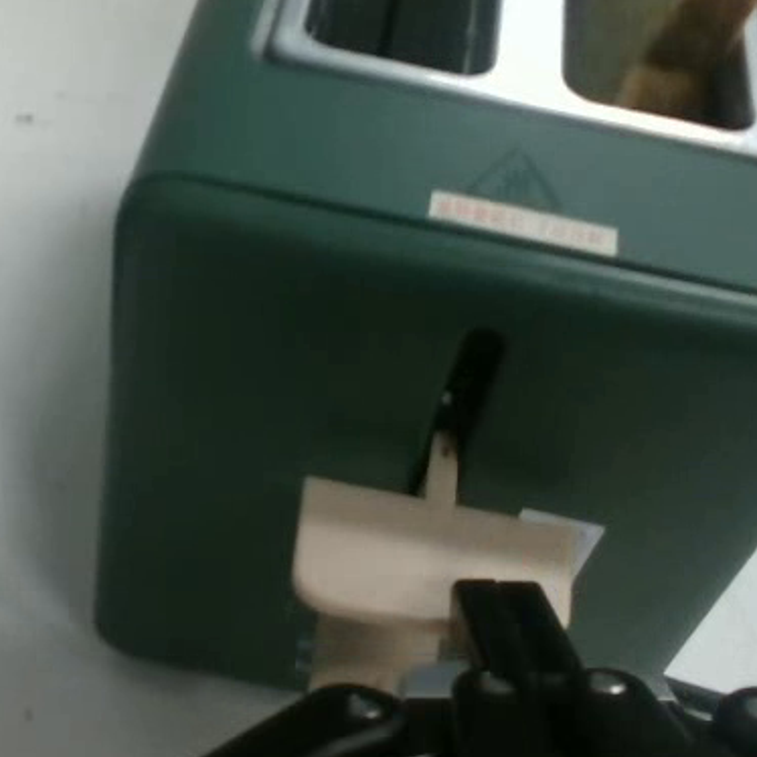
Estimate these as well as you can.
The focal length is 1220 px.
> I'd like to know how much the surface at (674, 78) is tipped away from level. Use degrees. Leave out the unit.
82
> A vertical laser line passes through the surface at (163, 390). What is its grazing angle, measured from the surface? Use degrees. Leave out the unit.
1
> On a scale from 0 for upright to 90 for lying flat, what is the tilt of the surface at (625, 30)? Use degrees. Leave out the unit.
11
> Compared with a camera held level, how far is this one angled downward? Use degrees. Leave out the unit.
47
